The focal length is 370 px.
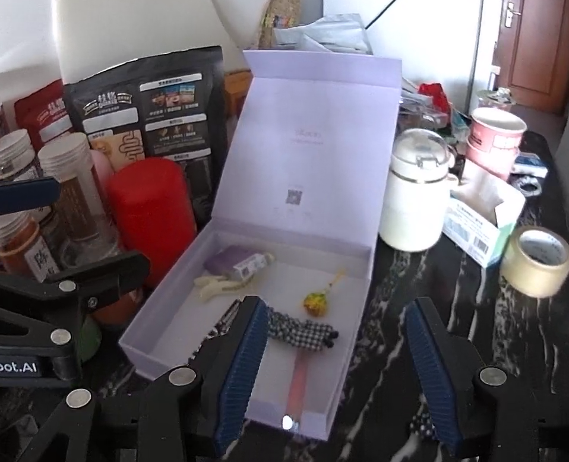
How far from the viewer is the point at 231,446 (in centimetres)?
30.7

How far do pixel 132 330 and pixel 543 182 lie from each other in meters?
0.784

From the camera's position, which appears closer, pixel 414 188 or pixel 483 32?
pixel 414 188

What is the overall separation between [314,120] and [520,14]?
3654mm

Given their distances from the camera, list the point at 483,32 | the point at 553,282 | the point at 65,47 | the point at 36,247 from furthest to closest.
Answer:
1. the point at 483,32
2. the point at 65,47
3. the point at 553,282
4. the point at 36,247

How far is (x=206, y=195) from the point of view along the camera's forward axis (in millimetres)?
520

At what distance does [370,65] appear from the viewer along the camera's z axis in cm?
43.2

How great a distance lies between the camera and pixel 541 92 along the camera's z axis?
114.46 inches

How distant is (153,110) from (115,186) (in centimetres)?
12.1

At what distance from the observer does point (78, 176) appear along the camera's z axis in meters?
0.326

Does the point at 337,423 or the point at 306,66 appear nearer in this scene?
the point at 337,423

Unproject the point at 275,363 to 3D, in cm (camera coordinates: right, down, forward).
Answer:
(-1.2, 14.3, 37.7)

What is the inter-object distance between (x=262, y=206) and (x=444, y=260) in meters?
0.264

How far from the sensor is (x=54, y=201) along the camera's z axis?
0.203m

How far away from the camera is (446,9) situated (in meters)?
0.767

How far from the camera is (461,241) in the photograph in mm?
490

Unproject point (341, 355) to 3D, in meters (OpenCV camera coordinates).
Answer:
(0.059, 0.136, 0.379)

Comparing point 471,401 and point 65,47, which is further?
point 65,47

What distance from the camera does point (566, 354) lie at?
328 mm

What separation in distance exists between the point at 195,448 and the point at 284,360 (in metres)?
0.323

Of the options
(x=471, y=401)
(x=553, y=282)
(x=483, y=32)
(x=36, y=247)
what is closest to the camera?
(x=471, y=401)

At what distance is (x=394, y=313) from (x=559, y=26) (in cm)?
384.1

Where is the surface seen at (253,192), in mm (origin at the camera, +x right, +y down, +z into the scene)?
(-41, -51, 482)
